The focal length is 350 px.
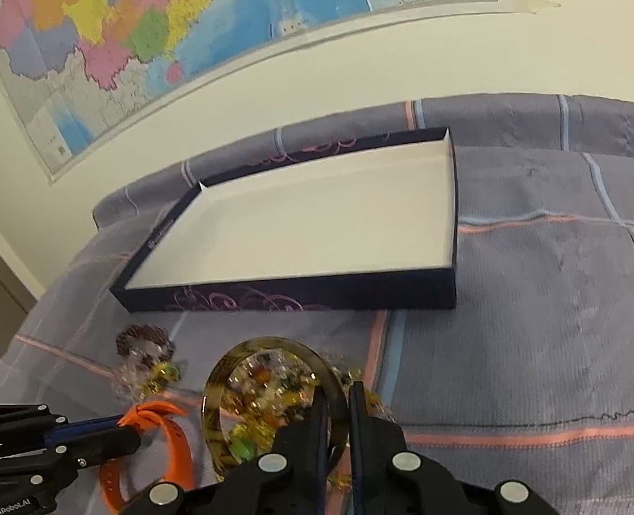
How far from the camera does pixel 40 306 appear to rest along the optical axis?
431 millimetres

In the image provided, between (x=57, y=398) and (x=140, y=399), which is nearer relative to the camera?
(x=140, y=399)

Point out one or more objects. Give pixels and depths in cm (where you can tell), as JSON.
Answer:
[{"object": "amber bangle", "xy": [271, 406]}, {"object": "bed", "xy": [589, 315], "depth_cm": 13.9}]

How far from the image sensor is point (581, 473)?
0.087m

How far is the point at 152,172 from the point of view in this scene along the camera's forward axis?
0.551 meters

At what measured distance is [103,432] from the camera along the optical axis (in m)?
0.150

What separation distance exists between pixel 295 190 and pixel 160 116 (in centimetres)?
29.6

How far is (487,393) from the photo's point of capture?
0.134 meters

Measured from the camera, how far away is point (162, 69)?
0.414m

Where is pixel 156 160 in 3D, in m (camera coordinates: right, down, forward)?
(-0.268, -0.171, 0.530)

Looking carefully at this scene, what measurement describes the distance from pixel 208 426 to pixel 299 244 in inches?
6.72

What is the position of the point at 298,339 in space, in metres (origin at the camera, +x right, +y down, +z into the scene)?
(-0.011, 0.048, 0.202)

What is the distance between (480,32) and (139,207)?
0.578m

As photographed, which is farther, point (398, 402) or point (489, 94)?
point (489, 94)

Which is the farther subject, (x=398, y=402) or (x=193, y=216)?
(x=193, y=216)

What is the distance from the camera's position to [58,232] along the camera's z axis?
0.804 m

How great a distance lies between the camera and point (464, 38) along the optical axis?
28.9 cm

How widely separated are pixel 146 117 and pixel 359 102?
1.098ft
